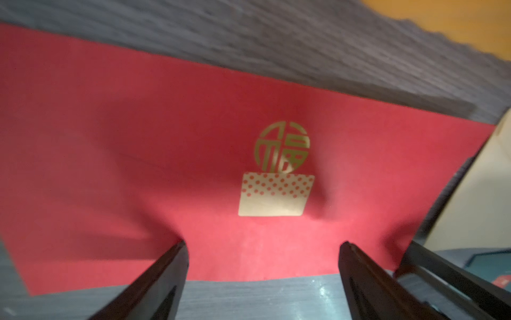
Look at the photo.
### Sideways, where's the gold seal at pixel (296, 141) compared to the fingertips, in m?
Right 0.016 metres.

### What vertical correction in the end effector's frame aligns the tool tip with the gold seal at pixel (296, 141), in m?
Up 0.058 metres.

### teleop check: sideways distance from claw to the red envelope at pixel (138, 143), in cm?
Left 4.5 centimetres.

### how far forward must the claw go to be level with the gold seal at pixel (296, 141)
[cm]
1.0 centimetres.

